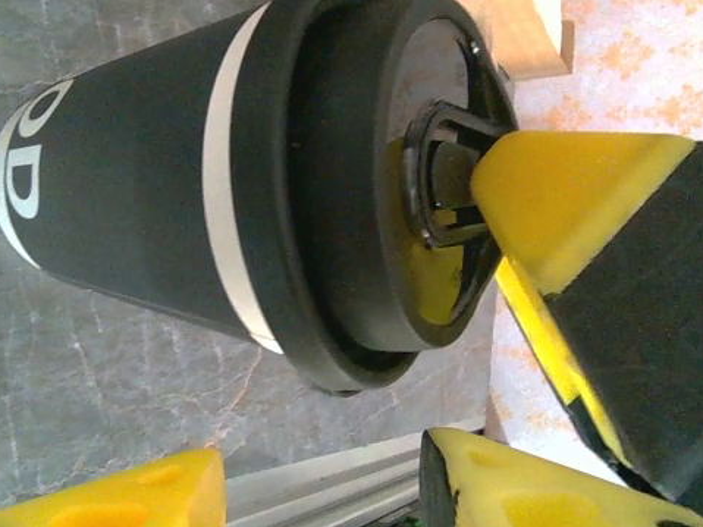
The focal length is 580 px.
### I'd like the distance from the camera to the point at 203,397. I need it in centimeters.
23.5 centimeters

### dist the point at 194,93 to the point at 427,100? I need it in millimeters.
45 millimeters

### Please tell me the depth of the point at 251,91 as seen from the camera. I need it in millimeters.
88 millimeters

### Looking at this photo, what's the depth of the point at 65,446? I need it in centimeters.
18.0 centimeters

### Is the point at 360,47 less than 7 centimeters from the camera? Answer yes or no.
no

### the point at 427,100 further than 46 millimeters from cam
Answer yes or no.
yes

